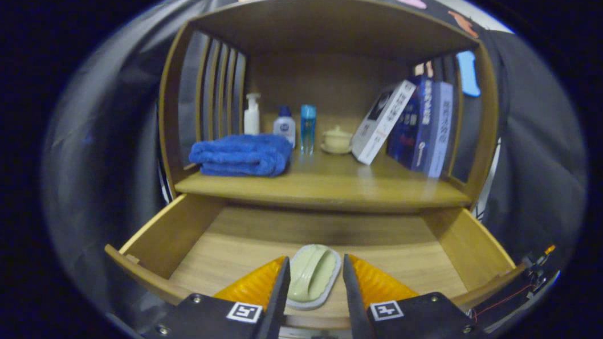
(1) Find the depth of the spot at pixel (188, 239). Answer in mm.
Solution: 277
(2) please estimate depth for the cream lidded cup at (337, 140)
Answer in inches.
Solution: 18.6
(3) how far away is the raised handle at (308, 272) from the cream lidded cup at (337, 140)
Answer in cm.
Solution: 37.0
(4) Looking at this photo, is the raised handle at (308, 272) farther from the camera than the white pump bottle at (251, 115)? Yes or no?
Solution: No
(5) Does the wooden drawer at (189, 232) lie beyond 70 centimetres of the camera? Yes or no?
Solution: No
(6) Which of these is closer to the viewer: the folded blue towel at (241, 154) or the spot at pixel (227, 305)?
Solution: spot at pixel (227, 305)
